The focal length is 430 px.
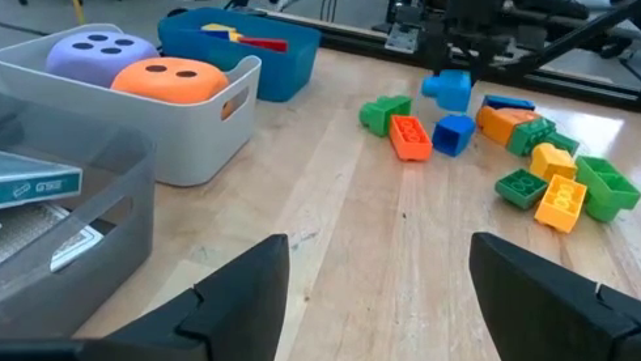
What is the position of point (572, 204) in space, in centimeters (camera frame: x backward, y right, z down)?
(-38.4, 23.5, 2.3)

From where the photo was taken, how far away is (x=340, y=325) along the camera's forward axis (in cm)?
28.1

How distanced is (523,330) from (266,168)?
35.2 cm

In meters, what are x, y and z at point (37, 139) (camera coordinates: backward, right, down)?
(-0.324, -0.212, -0.031)

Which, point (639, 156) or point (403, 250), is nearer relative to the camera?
point (403, 250)

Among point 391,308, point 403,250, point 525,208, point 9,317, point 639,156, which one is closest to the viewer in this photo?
point 9,317

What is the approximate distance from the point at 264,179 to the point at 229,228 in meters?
0.07

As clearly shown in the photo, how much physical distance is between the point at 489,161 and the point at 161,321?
1.536ft

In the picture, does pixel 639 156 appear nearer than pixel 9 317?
No

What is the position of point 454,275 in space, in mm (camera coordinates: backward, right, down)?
(-327, 105, 74)

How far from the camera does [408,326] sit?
0.28m

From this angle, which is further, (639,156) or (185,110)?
(639,156)

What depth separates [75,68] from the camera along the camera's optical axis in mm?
373

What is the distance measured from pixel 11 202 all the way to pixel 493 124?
18.98 inches

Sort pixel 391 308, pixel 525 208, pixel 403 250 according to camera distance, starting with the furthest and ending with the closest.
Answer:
pixel 525 208 > pixel 403 250 > pixel 391 308

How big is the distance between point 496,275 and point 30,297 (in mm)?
223

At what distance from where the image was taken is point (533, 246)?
36.2 cm

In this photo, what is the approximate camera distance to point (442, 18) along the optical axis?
19.50 inches

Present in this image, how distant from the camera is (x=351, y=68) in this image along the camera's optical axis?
2.176 feet

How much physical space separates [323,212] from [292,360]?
5.55 inches

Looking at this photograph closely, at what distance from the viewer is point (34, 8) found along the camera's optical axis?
2.52 metres

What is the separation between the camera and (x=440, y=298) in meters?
0.31

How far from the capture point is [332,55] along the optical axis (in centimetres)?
69.8
